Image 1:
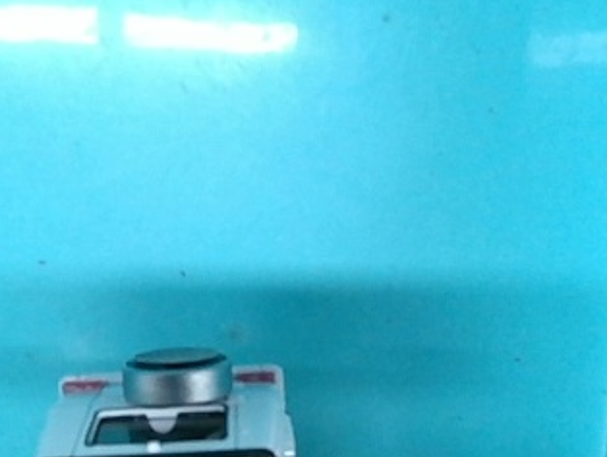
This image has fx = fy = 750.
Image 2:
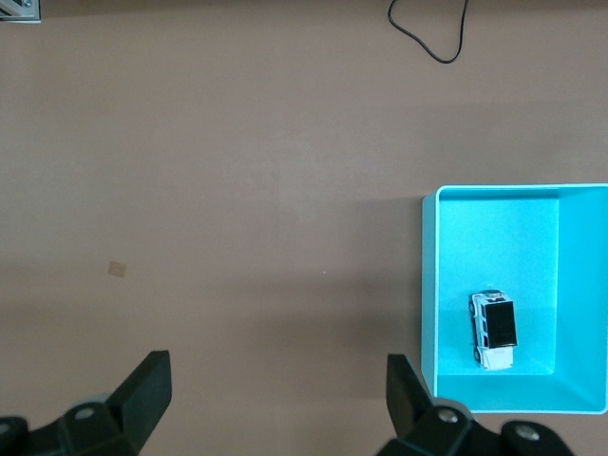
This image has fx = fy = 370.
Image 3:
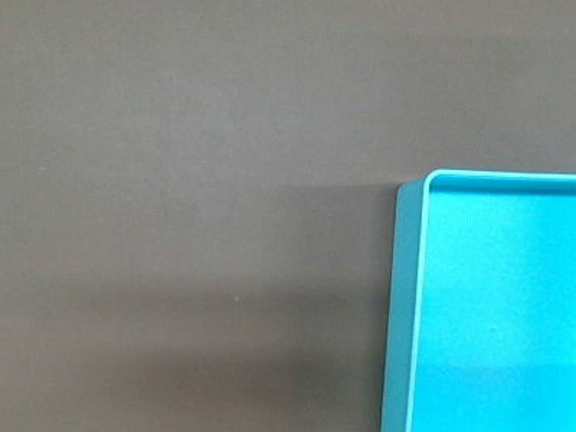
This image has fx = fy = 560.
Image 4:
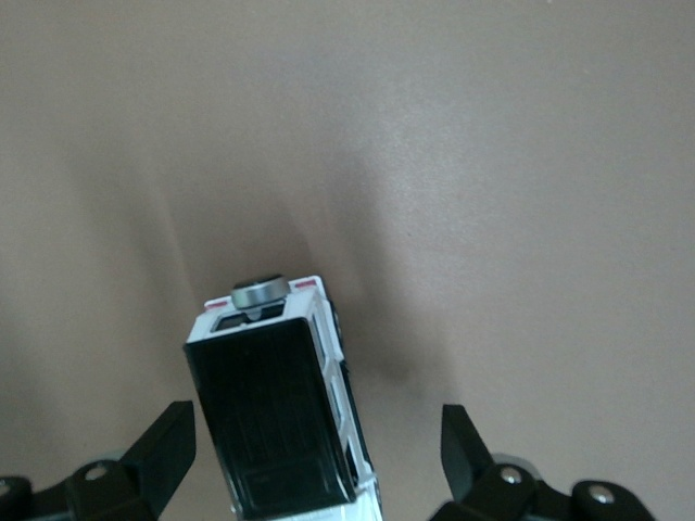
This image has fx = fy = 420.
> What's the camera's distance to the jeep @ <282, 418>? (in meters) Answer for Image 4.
roughly 0.134 m
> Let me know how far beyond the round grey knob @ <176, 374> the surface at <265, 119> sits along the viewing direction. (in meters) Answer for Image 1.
roughly 0.055 m
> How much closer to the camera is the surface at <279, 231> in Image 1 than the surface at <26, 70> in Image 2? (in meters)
0.411 m
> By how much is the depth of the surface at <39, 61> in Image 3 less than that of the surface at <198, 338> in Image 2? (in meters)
0.082 m
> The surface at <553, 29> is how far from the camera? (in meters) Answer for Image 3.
roughly 0.606 m
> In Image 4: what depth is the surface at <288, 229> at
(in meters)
roughly 0.184 m
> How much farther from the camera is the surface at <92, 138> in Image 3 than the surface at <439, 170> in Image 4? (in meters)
0.369 m
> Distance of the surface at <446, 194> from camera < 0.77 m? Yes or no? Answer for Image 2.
yes
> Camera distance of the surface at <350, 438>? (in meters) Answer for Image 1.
roughly 0.210 m
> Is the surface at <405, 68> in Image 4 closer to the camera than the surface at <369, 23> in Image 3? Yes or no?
yes
